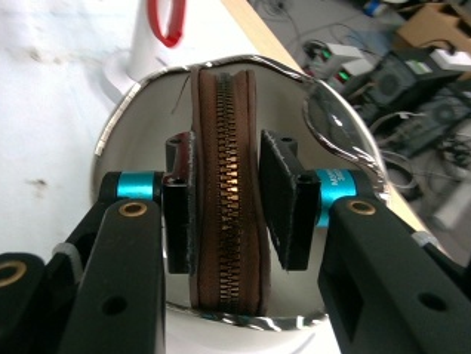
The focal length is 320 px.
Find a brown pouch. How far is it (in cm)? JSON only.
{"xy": [230, 276], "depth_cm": 9.5}
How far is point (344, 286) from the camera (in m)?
0.072
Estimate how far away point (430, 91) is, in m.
1.273
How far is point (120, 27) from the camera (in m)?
0.308
